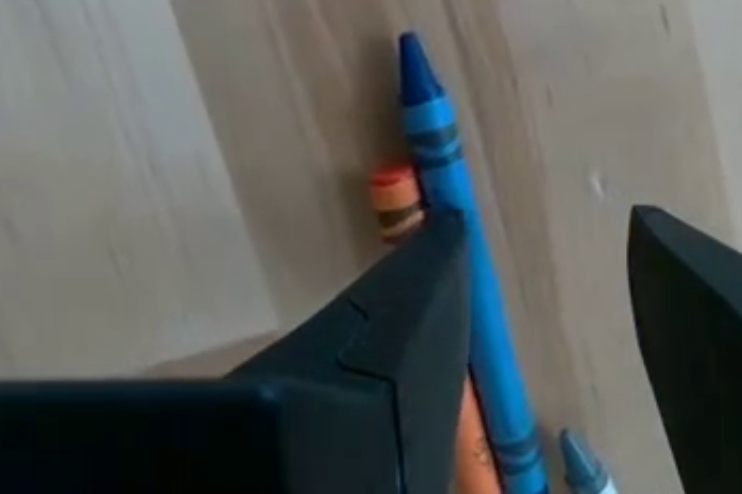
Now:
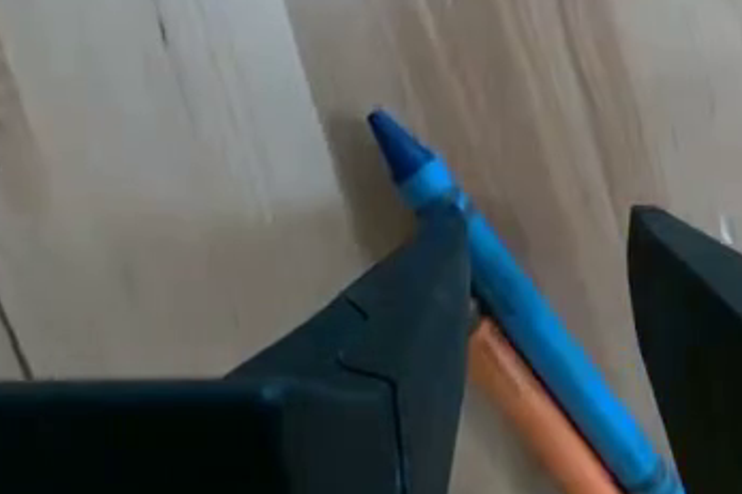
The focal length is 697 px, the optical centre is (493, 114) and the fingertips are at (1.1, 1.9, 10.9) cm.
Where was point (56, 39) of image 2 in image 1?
out of view
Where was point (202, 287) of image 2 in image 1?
[82, 232]
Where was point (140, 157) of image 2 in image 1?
[12, 104]
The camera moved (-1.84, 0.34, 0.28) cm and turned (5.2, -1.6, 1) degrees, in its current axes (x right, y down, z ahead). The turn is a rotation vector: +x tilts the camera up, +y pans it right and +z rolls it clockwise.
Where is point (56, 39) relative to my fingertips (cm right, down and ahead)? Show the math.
Match in image 1: out of view, so can't triangulate
Depth by eye ≈ 11.0 cm
Right of the camera = (x − centre x) × depth ÷ focal length = (56 − 493) × 11.0 ÷ 697 = -6.9 cm
Down from the camera = (y − centre y) × depth ÷ focal length = (39 − 114) × 11.0 ÷ 697 = -1.2 cm
Offset = (right, down, depth) − fingertips = (-6.9, -1.2, 11.0) − (1.1, 1.9, 10.9) = (-8.0, -3.1, 0.1) cm
Between the fingers? no
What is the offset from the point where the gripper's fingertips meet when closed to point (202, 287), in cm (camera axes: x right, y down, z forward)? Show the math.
Match in image 1: (82, 232)
Lens distortion: small
Corrected for the turn = (82, 232) rotated by (-5.2, 1.6, -1) degrees = (103, 303)
Shift in x = 103 − 202 = -99 px
Pixels from centre = 103 − 493 = -390 px
Depth = (focal length × move right − pixels from centre × move ahead) ÷ shift = (697 × (-1.84) − (-390) × 0.28) ÷ (-99) = (-1282.48 − (-109.2)) ÷ (-99) = -1173.28 ÷ (-99) = 11.9 cm
Right of the camera = (x − centre x) × depth ÷ focal length = (202 − 493) × 11.9 ÷ 697 = -5.0 cm
Down from the camera = (y − centre y) × depth ÷ focal length = (287 − 114) × 11.9 ÷ 697 = 3.0 cm
Offset = (right, down, depth) − fingertips = (-5.0, 3.0, 11.9) − (1.1, 1.9, 10.9) = (-6.1, 1.1, 1.0) cm
Between the fingers? no
